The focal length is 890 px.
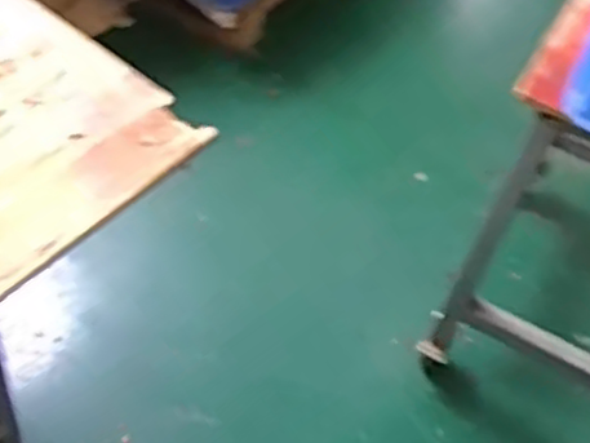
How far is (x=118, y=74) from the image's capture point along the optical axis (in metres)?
0.998

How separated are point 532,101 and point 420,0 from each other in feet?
5.671

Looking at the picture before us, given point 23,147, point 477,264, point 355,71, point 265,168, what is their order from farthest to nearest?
point 355,71, point 265,168, point 477,264, point 23,147

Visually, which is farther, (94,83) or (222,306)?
(222,306)

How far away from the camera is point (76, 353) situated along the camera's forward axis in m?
1.647

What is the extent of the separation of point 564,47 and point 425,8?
1652 mm

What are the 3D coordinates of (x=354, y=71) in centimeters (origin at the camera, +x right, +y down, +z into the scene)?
(15.0, -38.2, 227.1)

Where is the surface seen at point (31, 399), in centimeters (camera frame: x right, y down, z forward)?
(-48.7, 32.9, 162.3)

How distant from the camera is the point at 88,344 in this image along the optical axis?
1.657 metres

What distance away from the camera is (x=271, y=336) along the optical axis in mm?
1680

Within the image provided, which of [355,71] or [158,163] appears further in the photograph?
[355,71]

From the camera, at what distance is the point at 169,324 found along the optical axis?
1.686m

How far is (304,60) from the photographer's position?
6.930 feet

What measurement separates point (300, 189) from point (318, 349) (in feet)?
1.107

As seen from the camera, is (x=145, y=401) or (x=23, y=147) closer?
(x=23, y=147)

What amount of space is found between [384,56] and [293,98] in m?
0.578

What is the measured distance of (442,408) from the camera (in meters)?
1.575

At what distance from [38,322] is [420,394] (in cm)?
68.3

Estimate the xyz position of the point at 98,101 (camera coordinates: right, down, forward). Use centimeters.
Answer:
(-21.3, -13.0, 95.1)

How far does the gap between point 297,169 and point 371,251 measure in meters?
0.223

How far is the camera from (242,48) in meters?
2.005

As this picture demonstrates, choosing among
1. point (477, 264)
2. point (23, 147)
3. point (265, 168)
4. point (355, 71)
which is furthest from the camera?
point (355, 71)

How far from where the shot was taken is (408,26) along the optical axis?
2651mm
